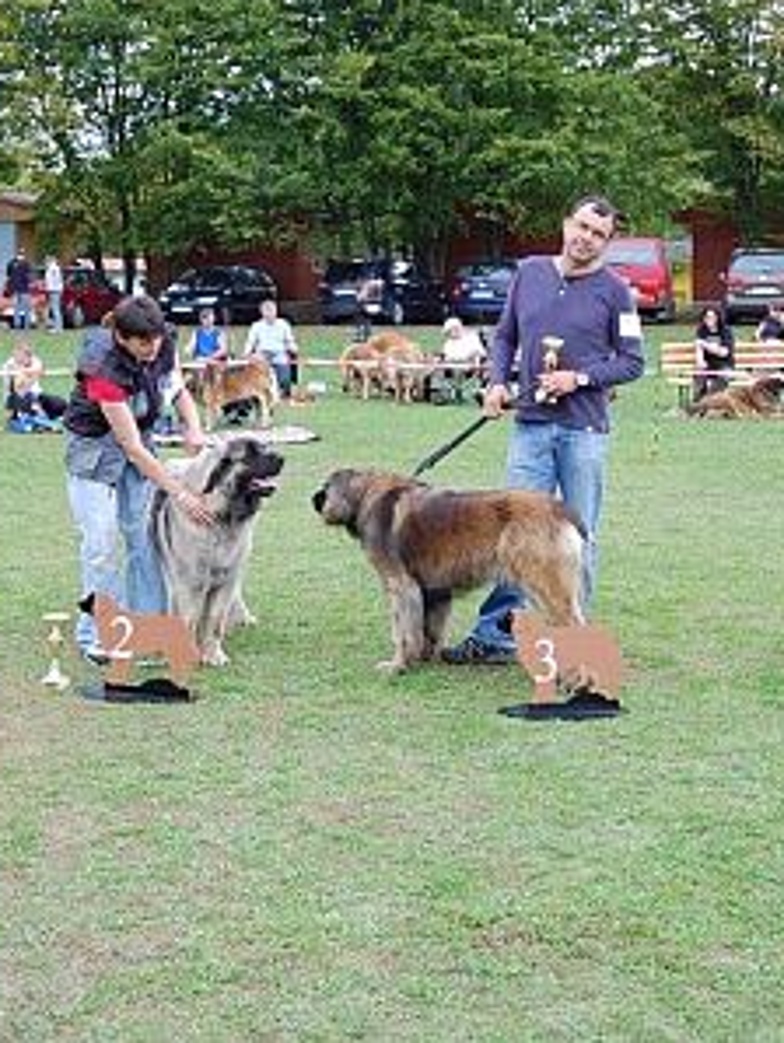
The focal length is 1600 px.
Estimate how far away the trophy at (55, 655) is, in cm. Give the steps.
Edges: (55, 611), (55, 689)
Physical size ≈ 30.8 cm
Apparent size = 689 - 611 = 78 px
Depth = focal length × physical size / apparent size = 1600 × 30.8 / 78 = 631.8 cm
